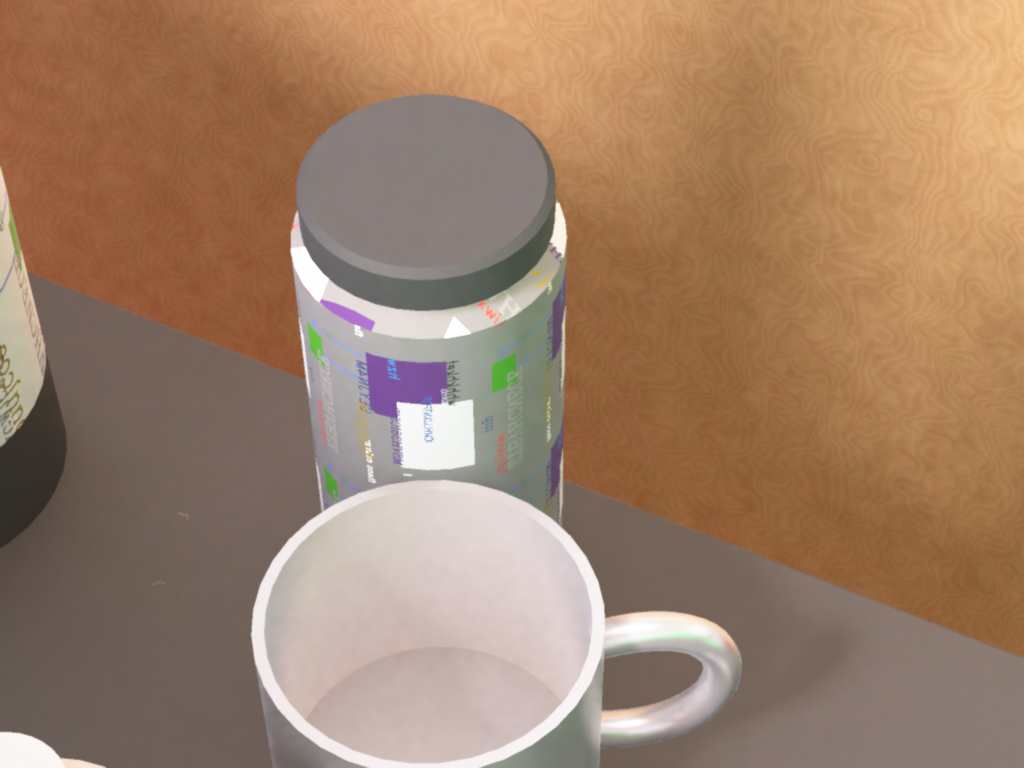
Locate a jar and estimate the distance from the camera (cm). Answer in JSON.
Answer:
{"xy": [432, 301], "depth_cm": 54.9}

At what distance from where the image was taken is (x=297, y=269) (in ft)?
1.867

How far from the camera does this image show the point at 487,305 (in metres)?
0.557

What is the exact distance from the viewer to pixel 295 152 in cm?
122.7

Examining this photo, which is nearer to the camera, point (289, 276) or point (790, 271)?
point (790, 271)

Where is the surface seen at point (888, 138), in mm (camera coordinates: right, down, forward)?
(167, -109, 1025)

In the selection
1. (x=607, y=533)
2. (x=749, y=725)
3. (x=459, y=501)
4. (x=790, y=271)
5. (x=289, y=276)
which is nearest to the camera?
(x=459, y=501)

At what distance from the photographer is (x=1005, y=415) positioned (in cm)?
111.9

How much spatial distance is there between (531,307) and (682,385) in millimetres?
661

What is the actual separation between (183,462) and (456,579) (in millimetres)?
116

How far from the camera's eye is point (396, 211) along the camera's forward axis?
55.4 centimetres

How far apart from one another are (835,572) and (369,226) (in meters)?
0.766

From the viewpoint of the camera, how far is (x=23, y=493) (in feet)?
2.208

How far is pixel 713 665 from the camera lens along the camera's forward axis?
58.8 cm

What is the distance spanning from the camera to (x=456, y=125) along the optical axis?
573 millimetres

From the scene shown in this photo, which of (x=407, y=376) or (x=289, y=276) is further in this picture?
(x=289, y=276)

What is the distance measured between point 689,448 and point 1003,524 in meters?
0.176

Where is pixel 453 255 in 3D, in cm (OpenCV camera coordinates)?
(-1.4, -3.0, 54.5)
